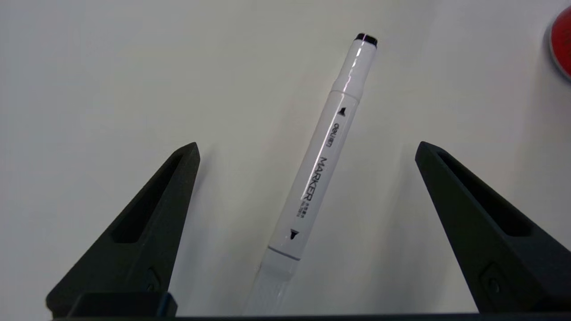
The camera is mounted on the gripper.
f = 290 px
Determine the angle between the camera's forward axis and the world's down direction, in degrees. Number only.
11
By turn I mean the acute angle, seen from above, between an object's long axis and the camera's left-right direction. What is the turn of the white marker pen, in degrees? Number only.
68
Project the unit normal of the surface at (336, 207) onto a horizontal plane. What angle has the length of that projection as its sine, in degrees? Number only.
0
